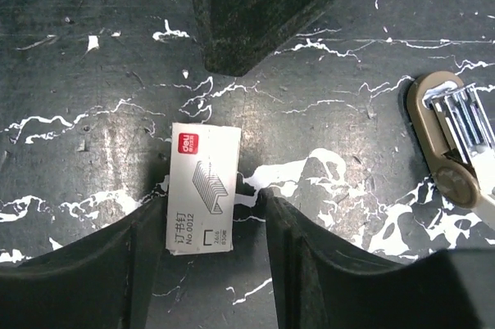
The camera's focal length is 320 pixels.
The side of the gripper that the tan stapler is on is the right.
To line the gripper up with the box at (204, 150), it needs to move 0.004 m to the left.
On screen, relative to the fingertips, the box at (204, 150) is higher.
